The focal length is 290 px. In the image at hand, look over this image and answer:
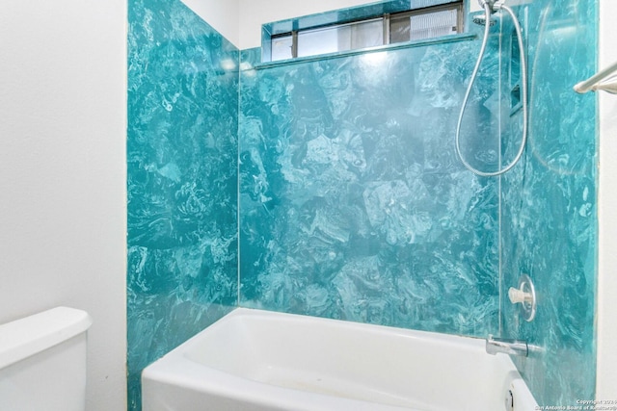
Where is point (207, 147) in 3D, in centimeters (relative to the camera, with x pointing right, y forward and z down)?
(-57, 165, -33)

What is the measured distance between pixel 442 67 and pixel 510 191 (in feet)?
2.39

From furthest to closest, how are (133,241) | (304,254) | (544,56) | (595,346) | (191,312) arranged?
(304,254), (191,312), (133,241), (544,56), (595,346)

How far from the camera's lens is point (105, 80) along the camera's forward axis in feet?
3.60

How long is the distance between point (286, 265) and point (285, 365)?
0.60 metres

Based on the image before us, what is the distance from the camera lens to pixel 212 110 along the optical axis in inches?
66.3

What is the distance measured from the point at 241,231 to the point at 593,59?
5.80 feet

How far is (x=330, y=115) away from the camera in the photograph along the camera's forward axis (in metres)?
1.75

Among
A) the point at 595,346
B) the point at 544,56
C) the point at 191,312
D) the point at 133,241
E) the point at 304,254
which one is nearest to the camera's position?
the point at 595,346

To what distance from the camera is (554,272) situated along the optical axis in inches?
34.6

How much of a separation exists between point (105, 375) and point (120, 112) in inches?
39.9

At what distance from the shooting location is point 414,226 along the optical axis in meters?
1.62

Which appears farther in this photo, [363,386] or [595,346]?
[363,386]

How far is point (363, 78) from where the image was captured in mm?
1687

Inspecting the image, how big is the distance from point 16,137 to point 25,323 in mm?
523

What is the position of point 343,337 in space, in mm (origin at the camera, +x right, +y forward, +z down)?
(201, 1679, 756)

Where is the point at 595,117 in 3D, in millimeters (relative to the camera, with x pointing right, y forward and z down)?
(659, 674, -202)

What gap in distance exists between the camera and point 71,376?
2.73 feet

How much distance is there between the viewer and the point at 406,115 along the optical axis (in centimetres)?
162

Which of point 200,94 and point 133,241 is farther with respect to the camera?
point 200,94

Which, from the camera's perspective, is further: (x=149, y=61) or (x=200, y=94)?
(x=200, y=94)

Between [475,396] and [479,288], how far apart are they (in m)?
0.51

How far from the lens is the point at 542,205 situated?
977mm
